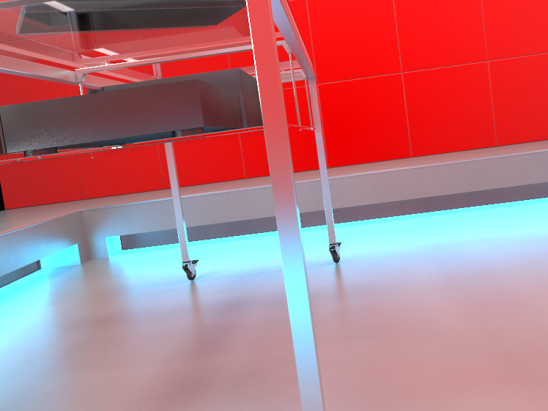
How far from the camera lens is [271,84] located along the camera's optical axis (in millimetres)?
714

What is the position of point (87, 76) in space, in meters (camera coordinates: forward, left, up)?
(1.59, 0.45, 0.31)

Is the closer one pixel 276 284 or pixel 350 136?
pixel 276 284

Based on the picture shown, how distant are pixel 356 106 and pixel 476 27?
824mm

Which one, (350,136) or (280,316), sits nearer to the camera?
(280,316)

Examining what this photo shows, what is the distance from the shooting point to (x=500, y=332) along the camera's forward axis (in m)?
1.34

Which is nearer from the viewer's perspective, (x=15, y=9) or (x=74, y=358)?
(x=15, y=9)

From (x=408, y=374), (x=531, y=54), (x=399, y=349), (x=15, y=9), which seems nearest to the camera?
(x=15, y=9)

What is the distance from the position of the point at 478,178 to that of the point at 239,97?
1.80m

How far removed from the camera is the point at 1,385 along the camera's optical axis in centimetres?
149

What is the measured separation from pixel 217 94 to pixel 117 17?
236mm

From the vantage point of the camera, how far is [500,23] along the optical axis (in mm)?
3659

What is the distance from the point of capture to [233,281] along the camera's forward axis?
88.1 inches

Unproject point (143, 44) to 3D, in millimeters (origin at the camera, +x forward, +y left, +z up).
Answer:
(1320, 261, 325)

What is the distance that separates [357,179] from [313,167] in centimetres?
83

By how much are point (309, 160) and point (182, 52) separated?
2.41 m

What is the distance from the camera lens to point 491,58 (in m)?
3.69

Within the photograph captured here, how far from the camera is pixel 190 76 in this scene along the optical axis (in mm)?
1531

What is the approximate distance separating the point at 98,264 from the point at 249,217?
28.4 inches

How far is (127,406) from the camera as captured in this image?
4.11 feet

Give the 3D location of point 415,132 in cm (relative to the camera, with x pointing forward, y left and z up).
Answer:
(378, -83, 43)

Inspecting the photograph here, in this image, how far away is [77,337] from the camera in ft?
5.93

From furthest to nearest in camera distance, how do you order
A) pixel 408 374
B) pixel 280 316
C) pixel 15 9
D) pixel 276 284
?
pixel 276 284 > pixel 280 316 > pixel 408 374 > pixel 15 9
